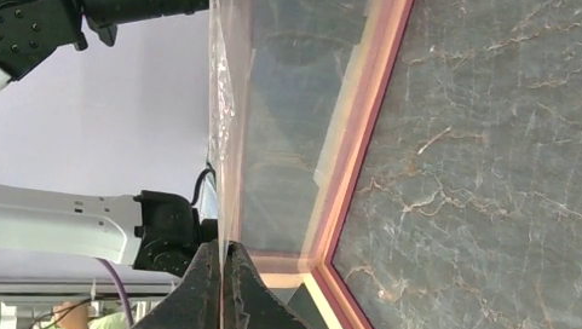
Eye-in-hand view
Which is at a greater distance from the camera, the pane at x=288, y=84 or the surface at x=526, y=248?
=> The pane at x=288, y=84
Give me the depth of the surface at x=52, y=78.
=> 0.777 metres
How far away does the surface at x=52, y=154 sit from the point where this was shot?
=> 0.813 metres
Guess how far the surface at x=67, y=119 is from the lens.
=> 0.803 metres
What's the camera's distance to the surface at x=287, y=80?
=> 0.409 metres
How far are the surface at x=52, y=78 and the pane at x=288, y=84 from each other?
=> 0.522 metres
